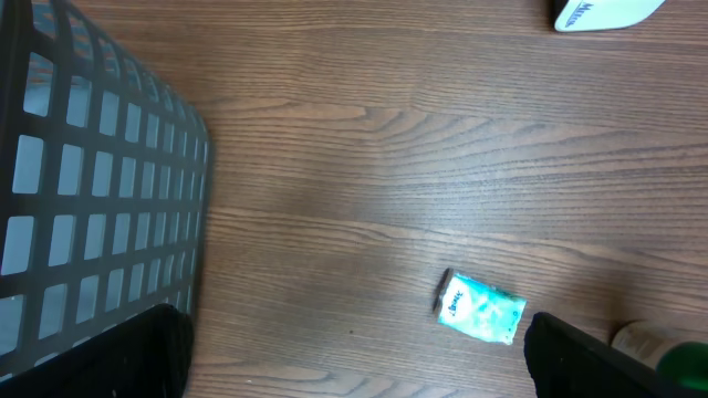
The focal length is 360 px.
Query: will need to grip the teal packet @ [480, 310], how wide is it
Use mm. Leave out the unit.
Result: 49
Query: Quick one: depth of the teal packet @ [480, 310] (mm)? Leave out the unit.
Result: 343
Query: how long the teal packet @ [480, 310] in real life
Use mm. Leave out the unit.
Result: 76
